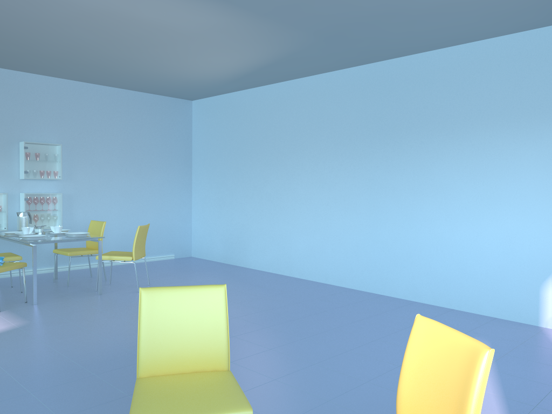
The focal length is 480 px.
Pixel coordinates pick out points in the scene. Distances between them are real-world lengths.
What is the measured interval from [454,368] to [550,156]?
130 inches

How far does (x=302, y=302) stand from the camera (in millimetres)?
4656

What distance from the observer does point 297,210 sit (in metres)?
5.93

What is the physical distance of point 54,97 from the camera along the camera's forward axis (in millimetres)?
6123

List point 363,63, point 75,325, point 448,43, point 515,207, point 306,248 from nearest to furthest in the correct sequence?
point 75,325 → point 515,207 → point 448,43 → point 363,63 → point 306,248

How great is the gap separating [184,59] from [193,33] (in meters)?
0.88

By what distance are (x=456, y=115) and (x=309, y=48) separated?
61.7 inches

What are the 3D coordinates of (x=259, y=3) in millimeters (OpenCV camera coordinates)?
(-125, -1543, 3624)

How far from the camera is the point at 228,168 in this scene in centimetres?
696

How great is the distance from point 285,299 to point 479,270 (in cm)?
182

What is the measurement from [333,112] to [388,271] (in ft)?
6.37

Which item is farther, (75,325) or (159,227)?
(159,227)

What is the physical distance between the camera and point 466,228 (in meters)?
4.34

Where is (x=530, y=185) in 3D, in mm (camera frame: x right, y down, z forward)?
(2133, -183, 4012)

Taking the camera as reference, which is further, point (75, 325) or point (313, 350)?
point (75, 325)

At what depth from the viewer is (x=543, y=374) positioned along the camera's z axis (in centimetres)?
285

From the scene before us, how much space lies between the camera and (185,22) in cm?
405

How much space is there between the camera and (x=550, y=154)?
12.9ft

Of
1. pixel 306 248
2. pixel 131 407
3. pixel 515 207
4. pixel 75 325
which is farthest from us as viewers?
pixel 306 248

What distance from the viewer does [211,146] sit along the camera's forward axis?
286 inches

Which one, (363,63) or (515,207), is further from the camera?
(363,63)

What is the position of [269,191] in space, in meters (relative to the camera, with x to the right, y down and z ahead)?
(-0.09, -0.21, 6.30)

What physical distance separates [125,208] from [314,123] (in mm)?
3029
